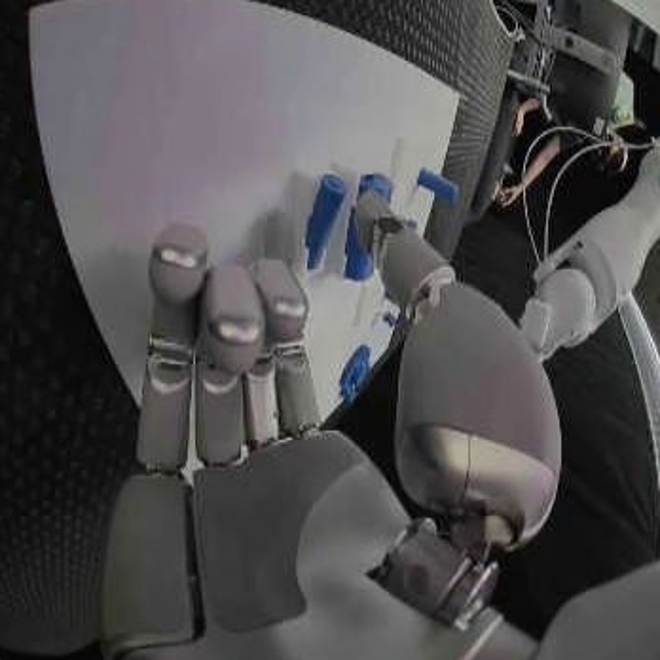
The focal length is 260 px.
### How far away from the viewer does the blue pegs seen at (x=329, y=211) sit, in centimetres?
13 centimetres.

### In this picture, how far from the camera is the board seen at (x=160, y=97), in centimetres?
6 centimetres.

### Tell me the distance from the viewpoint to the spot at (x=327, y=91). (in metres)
0.11 metres.

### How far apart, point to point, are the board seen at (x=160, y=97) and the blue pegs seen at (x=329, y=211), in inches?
4 inches.

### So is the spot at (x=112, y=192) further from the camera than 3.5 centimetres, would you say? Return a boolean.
True

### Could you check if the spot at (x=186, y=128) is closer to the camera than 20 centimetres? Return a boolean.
True

